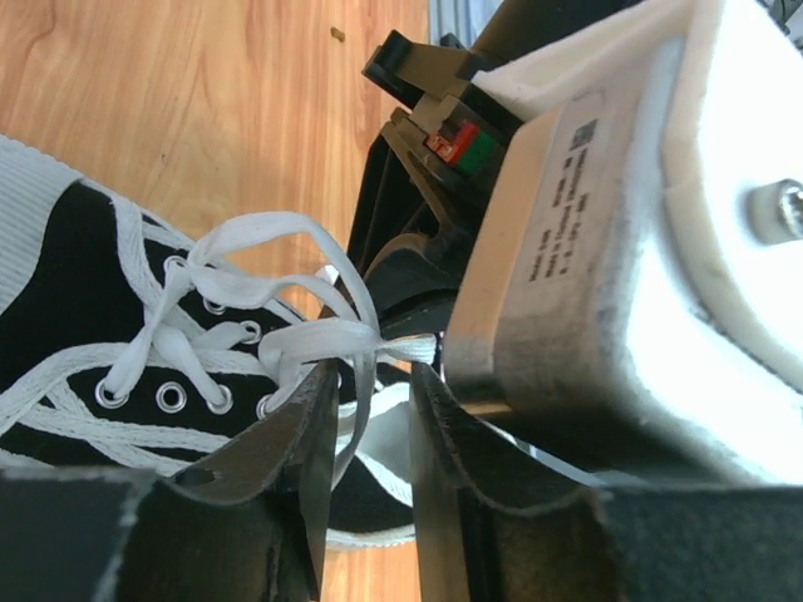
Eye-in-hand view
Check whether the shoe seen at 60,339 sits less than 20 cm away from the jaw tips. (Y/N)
Y
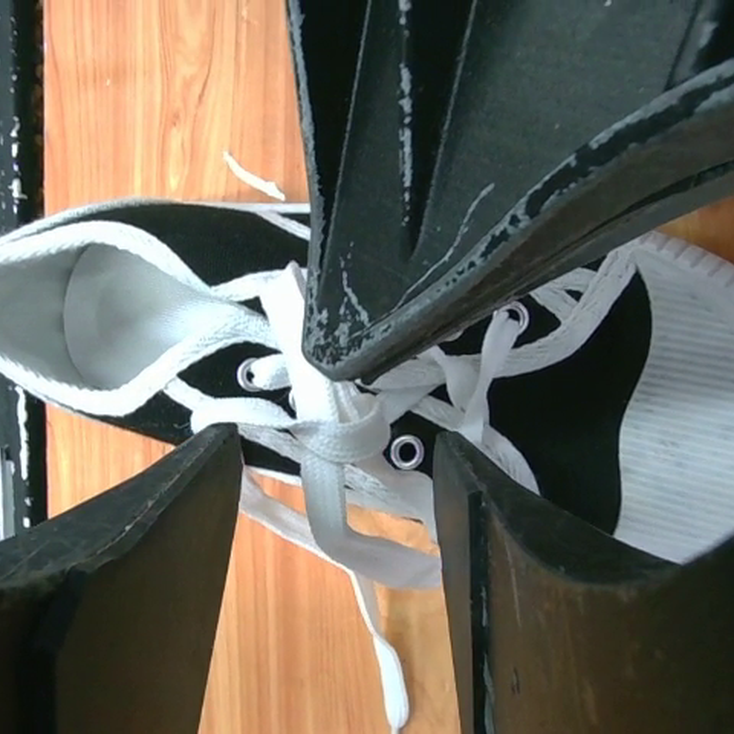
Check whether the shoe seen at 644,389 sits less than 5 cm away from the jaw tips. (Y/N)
N
